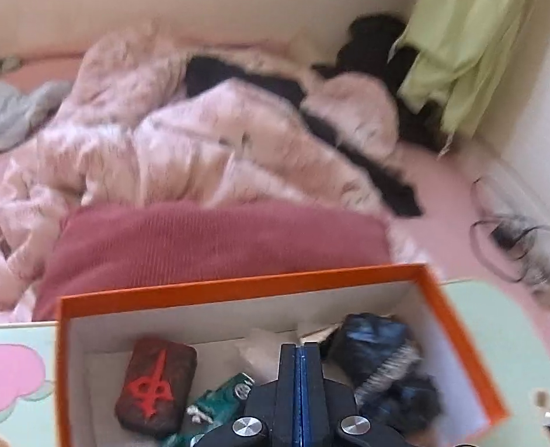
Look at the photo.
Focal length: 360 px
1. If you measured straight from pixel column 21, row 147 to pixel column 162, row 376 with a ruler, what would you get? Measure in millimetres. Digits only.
491
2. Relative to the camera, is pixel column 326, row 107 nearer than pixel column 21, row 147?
nope
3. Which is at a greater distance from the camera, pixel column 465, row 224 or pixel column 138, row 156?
pixel column 465, row 224
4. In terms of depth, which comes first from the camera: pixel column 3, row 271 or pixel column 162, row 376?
pixel column 162, row 376
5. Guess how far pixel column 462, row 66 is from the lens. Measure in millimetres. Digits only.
718
